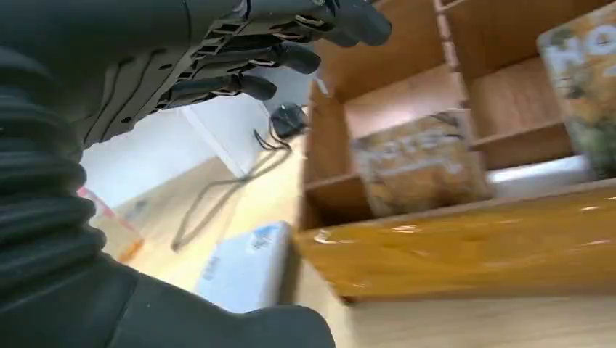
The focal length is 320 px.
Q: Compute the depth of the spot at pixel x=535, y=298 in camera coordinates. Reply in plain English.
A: Close to 6.8 inches.
